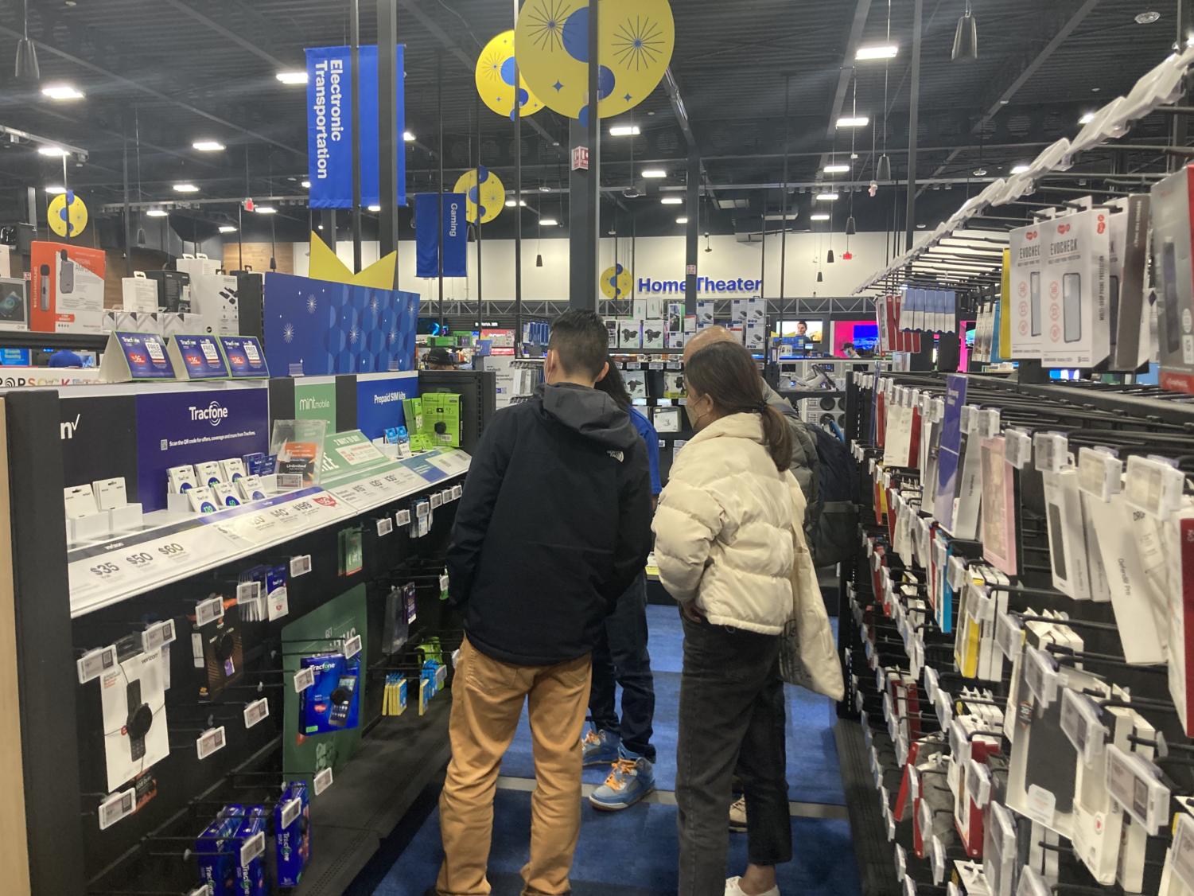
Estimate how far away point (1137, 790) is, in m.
0.97
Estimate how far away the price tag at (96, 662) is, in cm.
161.8
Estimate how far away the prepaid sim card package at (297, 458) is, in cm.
284.0
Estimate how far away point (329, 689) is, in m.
2.66
